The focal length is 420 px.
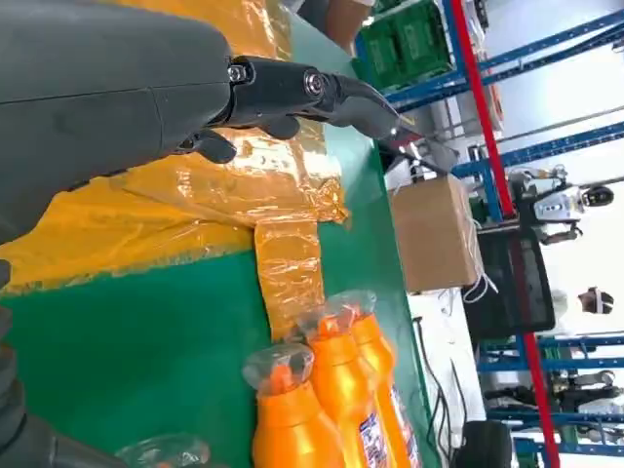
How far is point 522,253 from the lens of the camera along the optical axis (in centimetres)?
195.7

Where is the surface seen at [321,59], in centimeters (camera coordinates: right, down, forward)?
(1.4, -28.4, 68.5)

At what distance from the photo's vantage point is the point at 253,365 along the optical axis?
36.7cm

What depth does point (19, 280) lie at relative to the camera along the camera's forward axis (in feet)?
0.75

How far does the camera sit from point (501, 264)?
1.98 meters

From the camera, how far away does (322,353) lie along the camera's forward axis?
1.379 ft

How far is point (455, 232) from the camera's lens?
2.671ft

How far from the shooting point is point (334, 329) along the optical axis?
1.408 feet

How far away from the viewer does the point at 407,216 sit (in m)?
0.84

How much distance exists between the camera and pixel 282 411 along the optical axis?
0.34 metres

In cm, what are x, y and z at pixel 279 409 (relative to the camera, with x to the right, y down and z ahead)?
(-2.7, 14.4, 34.0)
